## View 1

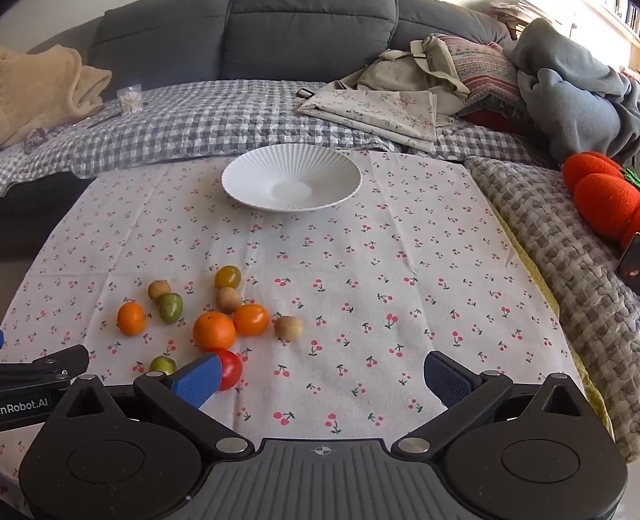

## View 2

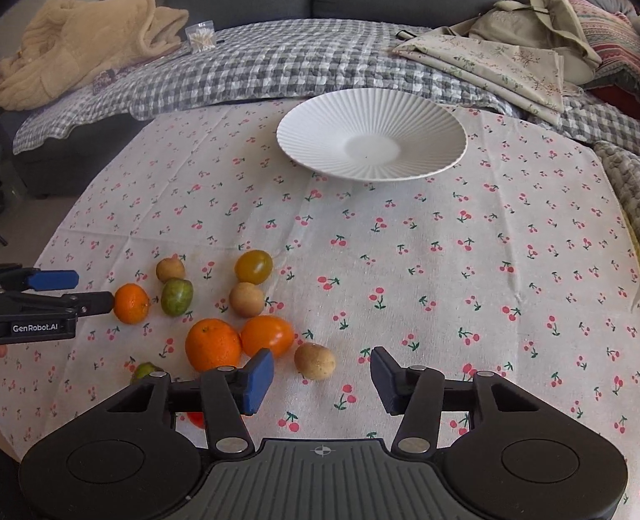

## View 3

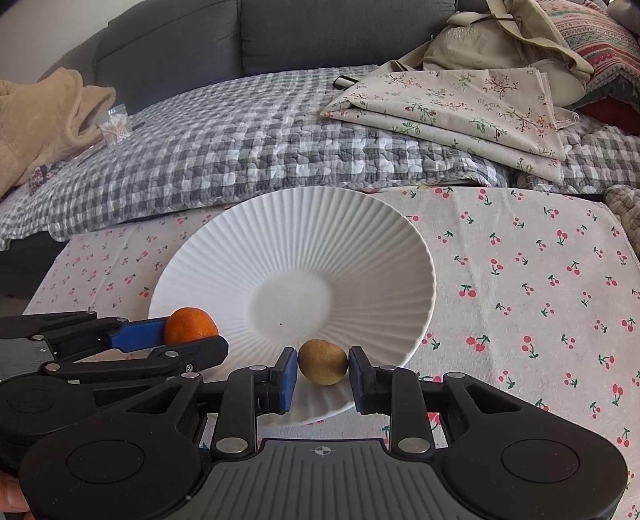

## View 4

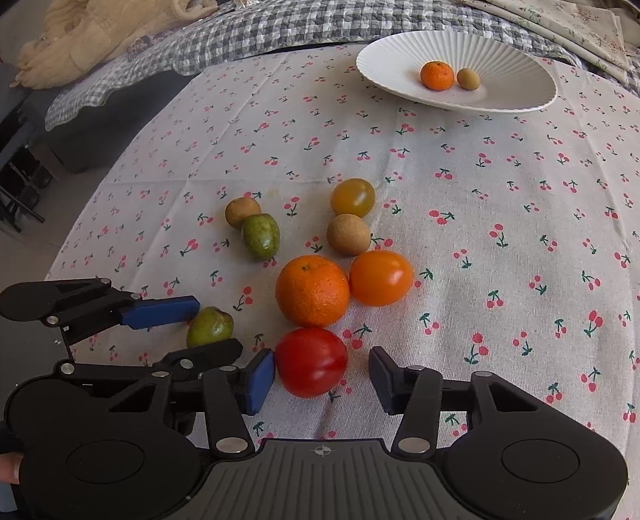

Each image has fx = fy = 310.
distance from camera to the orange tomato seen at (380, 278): 167mm.
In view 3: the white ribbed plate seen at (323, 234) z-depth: 268mm.
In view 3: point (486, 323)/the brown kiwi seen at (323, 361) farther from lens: Point (486, 323).
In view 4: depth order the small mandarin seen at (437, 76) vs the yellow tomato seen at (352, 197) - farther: The small mandarin.
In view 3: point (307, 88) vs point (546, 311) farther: Point (307, 88).
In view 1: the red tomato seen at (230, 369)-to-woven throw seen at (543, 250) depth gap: 153mm.
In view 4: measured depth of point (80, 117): 709mm.
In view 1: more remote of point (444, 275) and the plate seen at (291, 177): The plate seen at (291, 177).
